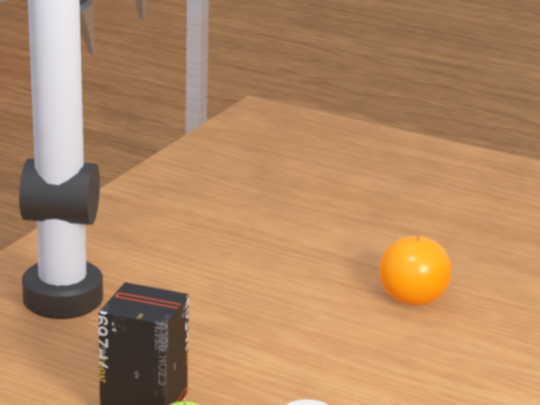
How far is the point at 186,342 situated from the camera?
1.554 m

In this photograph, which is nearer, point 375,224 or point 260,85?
point 375,224

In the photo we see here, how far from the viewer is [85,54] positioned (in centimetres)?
465.8

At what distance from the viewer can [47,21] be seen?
157.8 cm

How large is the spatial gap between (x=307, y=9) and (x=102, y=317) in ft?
12.234

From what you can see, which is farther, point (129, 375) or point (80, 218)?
point (80, 218)

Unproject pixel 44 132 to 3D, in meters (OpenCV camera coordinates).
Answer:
(-0.242, -0.075, 1.637)

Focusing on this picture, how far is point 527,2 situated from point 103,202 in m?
3.539

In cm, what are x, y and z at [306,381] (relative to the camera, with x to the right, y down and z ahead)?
(3.9, 19.0, 161.3)

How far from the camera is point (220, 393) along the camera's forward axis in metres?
1.586

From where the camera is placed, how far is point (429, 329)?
1.723 metres

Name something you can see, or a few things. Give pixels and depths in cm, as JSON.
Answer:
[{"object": "box", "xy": [143, 347], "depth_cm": 149.5}]

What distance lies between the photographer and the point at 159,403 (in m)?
1.517

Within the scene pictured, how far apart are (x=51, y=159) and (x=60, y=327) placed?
0.630ft

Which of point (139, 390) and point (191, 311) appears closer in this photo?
point (139, 390)

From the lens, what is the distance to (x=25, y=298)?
1724 millimetres

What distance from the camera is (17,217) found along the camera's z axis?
3.611m

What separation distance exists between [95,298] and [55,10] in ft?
1.127
